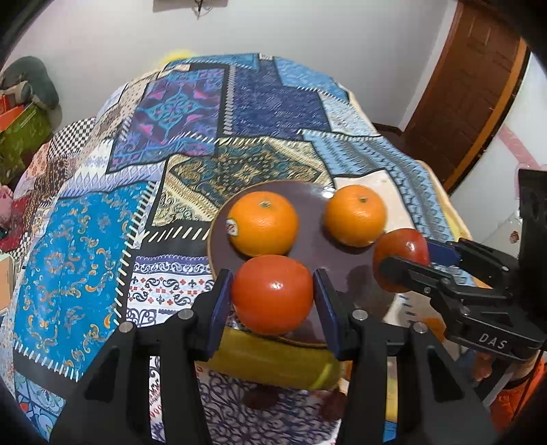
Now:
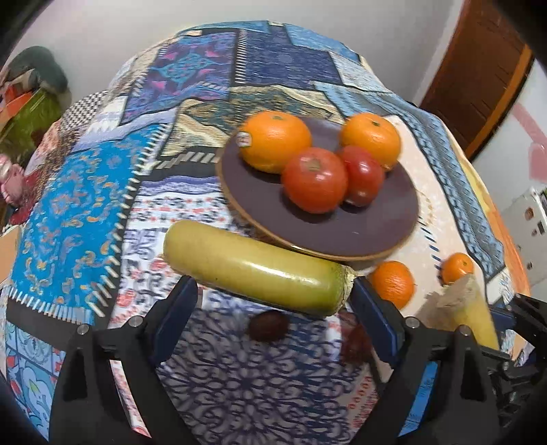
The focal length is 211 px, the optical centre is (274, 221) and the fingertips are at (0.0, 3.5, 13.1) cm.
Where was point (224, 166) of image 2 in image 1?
[212, 248]
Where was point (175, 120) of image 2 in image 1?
[162, 180]
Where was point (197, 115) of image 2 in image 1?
[185, 177]
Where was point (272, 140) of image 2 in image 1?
[259, 231]
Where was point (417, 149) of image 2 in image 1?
[402, 208]
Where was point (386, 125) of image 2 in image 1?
[372, 200]
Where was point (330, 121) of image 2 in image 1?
[317, 184]
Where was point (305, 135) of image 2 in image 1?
[291, 222]
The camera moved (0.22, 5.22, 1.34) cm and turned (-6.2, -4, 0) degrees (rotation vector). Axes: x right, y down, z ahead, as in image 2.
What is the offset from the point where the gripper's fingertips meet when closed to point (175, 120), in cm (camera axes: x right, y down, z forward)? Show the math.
Match in image 1: (162, 180)
Lens distortion: too large to triangulate
Depth by eye ≈ 23.2 cm
Right of the camera ≈ -13.1 cm
Down from the camera ≈ -13.2 cm
From the fingertips = (right, down, depth) − fingertips = (-13.1, -13.2, 23.2) − (0.0, 3.5, 13.1) = (-13.1, -16.7, 10.1) cm
Would the fingertips close on that exact spot? no
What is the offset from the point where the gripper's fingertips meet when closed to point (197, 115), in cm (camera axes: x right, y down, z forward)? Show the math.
Match in image 1: (185, 177)
Lens distortion: too large to triangulate
Depth by eye ≈ 23.2 cm
Right of the camera ≈ -9.8 cm
Down from the camera ≈ -13.4 cm
From the fingertips = (right, down, depth) − fingertips = (-9.8, -13.4, 23.2) − (0.0, 3.5, 13.1) = (-9.8, -16.9, 10.1) cm
Would the fingertips close on that exact spot? no
